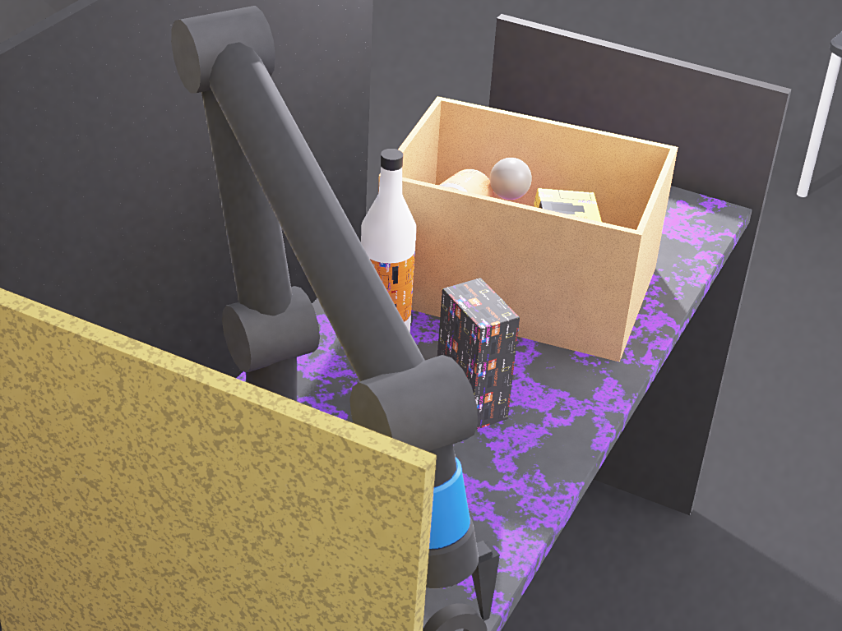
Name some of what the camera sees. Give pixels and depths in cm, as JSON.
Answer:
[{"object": "ball", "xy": [511, 178], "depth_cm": 205.8}, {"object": "box", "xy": [480, 344], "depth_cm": 179.1}]

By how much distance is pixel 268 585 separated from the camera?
1.335 metres

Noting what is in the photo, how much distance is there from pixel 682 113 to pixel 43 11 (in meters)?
2.851

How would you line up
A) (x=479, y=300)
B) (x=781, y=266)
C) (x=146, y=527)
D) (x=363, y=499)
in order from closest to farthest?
1. (x=363, y=499)
2. (x=146, y=527)
3. (x=479, y=300)
4. (x=781, y=266)

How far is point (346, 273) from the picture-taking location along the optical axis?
138.4 centimetres

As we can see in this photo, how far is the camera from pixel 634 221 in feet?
7.127

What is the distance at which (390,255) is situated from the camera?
75.51 inches

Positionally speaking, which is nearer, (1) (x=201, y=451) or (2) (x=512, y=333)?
(1) (x=201, y=451)

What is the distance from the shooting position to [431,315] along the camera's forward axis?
208.4 cm

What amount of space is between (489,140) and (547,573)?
3.088ft

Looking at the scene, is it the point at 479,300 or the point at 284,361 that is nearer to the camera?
the point at 284,361

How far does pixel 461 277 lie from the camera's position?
202.8 centimetres

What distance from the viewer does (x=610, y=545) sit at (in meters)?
2.764

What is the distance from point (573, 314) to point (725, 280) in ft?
2.018

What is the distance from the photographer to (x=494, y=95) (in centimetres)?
253.5

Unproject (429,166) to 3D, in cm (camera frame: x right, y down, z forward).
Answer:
(1.4, -23.5, 219.5)

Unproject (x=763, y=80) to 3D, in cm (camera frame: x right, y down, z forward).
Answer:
(109.3, -75.2, 445.1)

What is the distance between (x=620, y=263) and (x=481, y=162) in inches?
14.76
